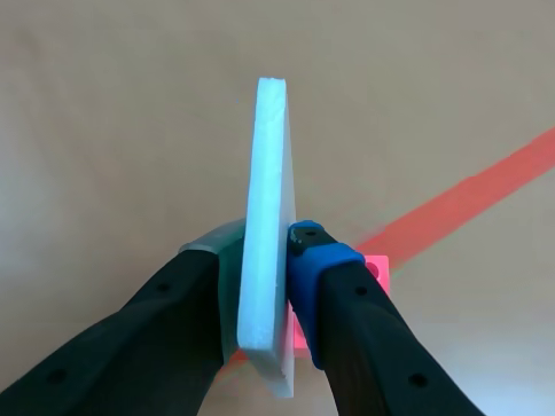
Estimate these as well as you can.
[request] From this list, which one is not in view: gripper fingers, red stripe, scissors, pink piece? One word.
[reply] Scissors
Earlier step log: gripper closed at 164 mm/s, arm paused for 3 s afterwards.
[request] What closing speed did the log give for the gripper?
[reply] The log gave a closing speed of 164 mm/s.
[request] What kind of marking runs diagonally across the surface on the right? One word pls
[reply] Stripe
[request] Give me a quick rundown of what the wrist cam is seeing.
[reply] A dark two-fingered gripper is holding a pale, flat slab-like piece upright between its fingertips. Below it is a tan surface with a red stripe running across it, and a bright pink piece is partly hidden behind the right finger.
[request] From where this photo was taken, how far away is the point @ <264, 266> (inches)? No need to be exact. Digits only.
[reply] 4
